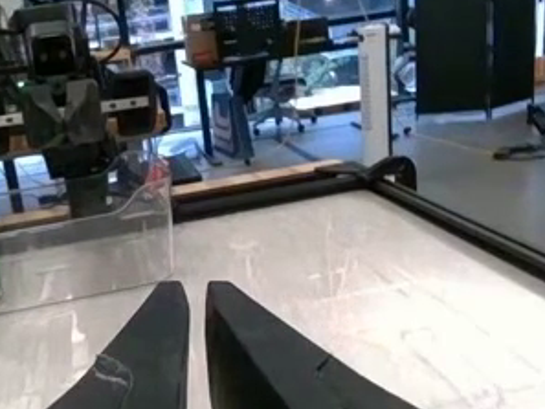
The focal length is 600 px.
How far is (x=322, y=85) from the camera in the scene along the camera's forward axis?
4485 mm

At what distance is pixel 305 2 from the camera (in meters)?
4.22

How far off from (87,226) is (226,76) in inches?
143.72

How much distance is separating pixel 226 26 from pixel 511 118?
2233 millimetres

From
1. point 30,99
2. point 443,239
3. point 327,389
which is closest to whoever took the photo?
point 327,389

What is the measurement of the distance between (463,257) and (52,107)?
0.41 m

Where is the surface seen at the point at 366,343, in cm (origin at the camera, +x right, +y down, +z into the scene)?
(6.8, 10.6, 47.6)

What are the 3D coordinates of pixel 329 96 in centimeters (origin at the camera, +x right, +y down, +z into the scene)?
(38.9, -78.4, 452.7)

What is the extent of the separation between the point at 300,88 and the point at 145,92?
3.94 meters

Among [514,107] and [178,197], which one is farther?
[514,107]

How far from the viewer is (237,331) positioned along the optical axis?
0.09 meters

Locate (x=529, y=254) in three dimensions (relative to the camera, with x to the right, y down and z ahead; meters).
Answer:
(0.222, 0.044, 0.584)

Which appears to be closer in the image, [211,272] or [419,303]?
[419,303]

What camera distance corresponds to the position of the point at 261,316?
0.300 ft

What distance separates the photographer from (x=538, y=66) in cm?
442.6

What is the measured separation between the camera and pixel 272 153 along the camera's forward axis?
13.471ft

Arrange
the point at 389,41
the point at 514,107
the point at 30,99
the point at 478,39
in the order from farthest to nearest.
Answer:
the point at 514,107, the point at 478,39, the point at 389,41, the point at 30,99

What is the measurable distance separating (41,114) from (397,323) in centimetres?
34.4

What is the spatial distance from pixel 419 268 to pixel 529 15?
4088 millimetres

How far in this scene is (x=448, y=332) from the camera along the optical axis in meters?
0.49

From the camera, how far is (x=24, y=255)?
1.776ft

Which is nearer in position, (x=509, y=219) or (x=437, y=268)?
(x=437, y=268)

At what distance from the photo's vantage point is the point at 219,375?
9.1 cm
